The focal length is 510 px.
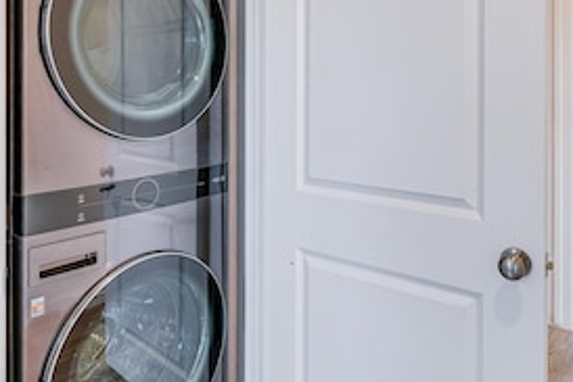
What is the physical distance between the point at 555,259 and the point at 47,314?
2451 mm

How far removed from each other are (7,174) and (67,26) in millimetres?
374

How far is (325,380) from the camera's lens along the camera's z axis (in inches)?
59.5

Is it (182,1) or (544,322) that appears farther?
(182,1)

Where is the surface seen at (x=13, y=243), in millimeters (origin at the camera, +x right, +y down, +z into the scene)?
(-616, 110, 1248)

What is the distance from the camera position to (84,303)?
1.36m

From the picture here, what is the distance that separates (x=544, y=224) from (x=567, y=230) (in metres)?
1.89

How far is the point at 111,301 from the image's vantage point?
1434 mm

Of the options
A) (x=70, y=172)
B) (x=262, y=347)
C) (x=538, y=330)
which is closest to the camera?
(x=538, y=330)

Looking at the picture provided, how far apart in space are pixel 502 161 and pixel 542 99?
0.51ft

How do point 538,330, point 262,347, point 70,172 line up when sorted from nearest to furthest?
1. point 538,330
2. point 70,172
3. point 262,347

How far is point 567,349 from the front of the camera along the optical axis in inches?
102

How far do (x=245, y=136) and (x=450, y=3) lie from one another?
81 cm

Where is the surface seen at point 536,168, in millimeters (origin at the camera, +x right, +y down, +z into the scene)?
(529, -52, 1027)

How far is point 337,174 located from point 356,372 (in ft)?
1.78

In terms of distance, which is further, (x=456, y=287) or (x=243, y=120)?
(x=243, y=120)

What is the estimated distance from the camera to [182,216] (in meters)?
1.60

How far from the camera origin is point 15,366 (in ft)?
4.19

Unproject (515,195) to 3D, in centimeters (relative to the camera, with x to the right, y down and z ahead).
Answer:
(50, 0, 107)

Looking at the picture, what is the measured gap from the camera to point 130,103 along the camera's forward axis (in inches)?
55.5

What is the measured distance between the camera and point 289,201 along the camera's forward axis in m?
1.53

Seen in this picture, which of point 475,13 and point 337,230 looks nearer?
point 475,13

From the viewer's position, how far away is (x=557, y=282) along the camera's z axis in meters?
2.76
